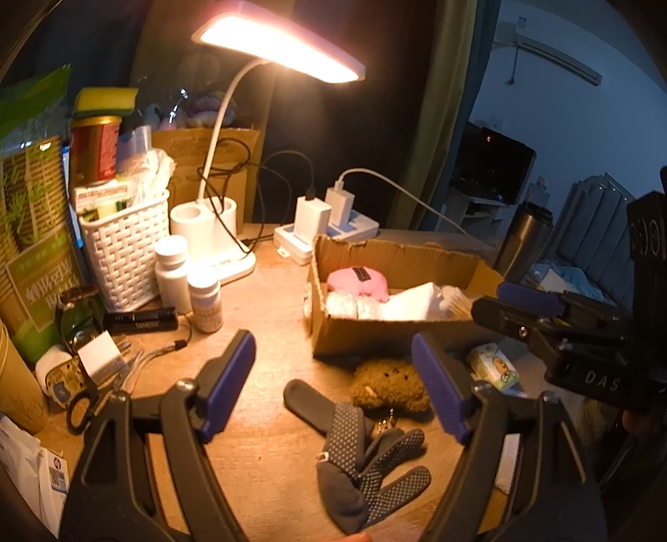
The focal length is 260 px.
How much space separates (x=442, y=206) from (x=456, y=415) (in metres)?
1.210

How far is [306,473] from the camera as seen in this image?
5.76 inches

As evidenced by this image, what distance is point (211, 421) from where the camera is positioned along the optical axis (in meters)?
0.064

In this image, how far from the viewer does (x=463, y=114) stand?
32.95 inches

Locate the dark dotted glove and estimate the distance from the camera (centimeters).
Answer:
(367, 455), 15.0 centimeters

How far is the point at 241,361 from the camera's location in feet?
0.318

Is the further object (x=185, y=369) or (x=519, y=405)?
(x=185, y=369)

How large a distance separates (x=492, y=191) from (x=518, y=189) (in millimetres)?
227

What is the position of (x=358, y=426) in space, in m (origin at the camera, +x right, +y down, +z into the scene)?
(0.020, 0.117, 0.164)

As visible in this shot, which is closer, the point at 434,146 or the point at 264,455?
the point at 264,455

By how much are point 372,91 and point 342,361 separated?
0.849 meters

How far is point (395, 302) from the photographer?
279 mm

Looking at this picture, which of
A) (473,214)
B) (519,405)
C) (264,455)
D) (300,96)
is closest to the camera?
(519,405)

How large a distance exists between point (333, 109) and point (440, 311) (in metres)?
0.697

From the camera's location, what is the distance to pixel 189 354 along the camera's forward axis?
0.673ft

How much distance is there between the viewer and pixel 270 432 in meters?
0.169

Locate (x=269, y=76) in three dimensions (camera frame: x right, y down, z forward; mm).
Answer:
(-103, -320, 325)

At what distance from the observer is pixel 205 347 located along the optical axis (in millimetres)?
216
